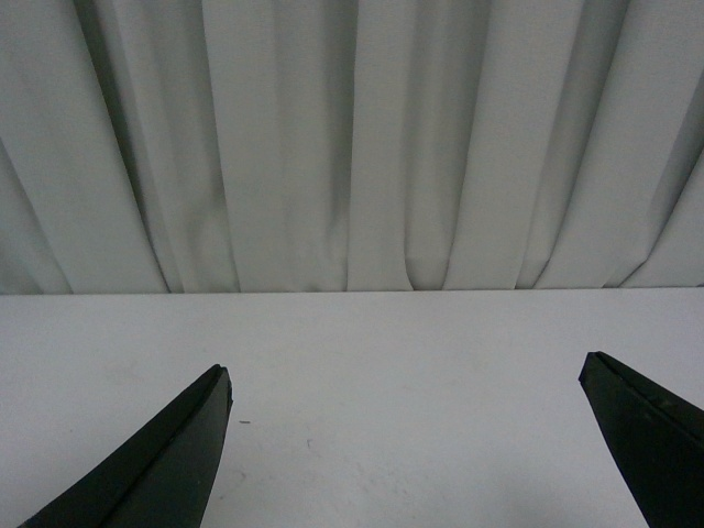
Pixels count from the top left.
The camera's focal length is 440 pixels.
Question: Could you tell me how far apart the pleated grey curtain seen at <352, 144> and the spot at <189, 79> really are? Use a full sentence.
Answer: distance from the pleated grey curtain seen at <352, 144> to the spot at <189, 79> is roughly 18.1 centimeters

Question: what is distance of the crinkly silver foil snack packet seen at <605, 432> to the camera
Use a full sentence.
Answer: I don't see any crinkly silver foil snack packet in this image.

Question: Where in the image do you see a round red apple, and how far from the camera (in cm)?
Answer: This photo doesn't show any round red apple.

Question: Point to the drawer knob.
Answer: This image doesn't seem to have a drawer knob in it.

